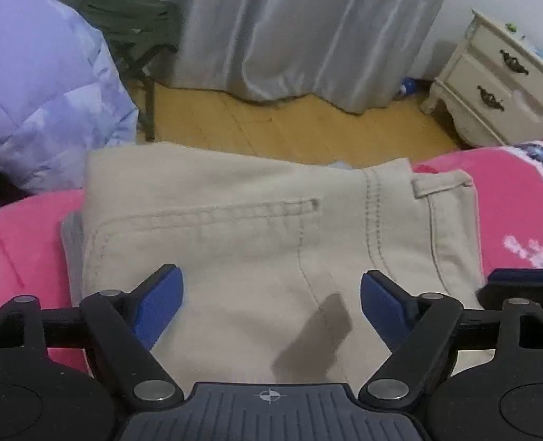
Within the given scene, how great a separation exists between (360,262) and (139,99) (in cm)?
106.4

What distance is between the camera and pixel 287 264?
147mm

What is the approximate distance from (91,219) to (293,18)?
44.93 inches

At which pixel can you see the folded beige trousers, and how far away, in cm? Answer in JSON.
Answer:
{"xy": [249, 238], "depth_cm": 14.2}

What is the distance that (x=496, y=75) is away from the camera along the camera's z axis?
1288mm

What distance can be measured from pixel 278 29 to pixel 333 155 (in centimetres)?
42.8

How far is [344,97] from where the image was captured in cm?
139.0

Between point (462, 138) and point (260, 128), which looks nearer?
point (260, 128)

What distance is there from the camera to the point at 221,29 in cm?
103.7

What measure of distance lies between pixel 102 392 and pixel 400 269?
142 mm

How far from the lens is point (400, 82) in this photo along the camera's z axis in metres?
1.45

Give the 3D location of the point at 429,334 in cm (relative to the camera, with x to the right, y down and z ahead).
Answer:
(3.4, 2.5, 7.7)

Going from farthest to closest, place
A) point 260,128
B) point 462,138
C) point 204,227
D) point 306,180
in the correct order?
point 462,138 > point 260,128 > point 306,180 > point 204,227

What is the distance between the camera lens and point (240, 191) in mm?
148

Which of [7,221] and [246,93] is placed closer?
[7,221]

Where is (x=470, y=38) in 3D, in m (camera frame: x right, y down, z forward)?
(0.824, -0.731, 1.340)

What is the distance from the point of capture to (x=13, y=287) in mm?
172

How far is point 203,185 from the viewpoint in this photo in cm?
14.6

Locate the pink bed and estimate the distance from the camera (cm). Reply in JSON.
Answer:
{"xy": [534, 217], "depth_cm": 42.1}
